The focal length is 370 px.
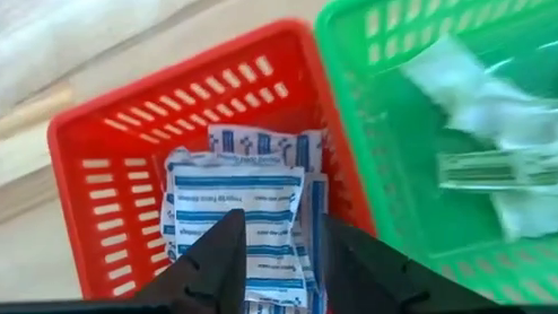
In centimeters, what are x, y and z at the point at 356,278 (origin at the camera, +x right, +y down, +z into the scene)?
(1.6, 2.6, 7.9)

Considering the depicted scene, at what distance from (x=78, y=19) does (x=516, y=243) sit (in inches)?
9.98

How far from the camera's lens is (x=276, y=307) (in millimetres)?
158

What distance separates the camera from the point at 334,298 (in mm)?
93

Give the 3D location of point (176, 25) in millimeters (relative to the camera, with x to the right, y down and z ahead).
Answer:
(-57, -72, 199)

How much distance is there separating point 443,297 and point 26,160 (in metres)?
0.24

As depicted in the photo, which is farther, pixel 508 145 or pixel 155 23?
pixel 155 23

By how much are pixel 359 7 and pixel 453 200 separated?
0.09 metres

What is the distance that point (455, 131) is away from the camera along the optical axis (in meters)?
0.16

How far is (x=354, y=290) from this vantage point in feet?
0.27

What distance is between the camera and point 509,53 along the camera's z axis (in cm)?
16.0

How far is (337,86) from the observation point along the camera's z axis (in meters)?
0.12

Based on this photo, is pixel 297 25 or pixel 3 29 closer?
pixel 297 25

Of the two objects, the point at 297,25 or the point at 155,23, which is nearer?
the point at 297,25

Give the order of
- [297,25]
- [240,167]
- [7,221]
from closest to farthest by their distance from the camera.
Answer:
[297,25]
[240,167]
[7,221]

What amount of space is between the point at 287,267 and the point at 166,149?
0.09 metres

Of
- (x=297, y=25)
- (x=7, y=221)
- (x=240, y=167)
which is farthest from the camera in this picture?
(x=7, y=221)

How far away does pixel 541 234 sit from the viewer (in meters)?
0.15

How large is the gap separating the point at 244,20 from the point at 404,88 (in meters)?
0.09

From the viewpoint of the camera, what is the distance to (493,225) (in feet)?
0.52

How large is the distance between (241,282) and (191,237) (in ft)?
0.27

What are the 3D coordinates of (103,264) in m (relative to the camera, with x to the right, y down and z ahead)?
(-0.073, 0.045, 0.146)

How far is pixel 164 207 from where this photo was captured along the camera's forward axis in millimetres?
167
